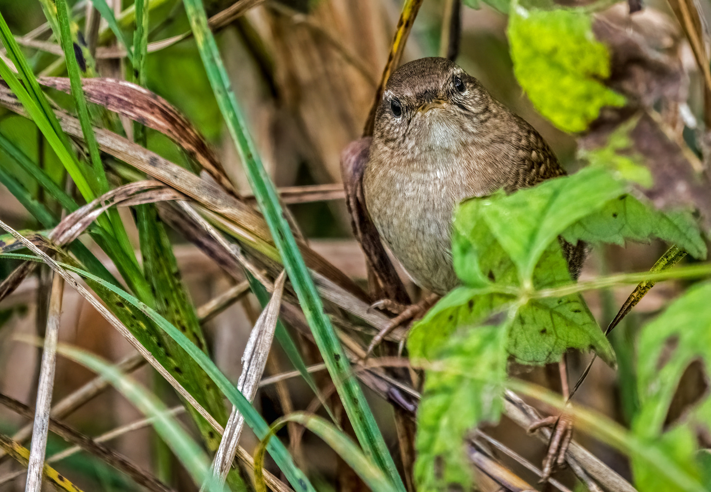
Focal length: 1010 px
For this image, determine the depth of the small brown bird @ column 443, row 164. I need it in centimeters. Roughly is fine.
29 centimeters
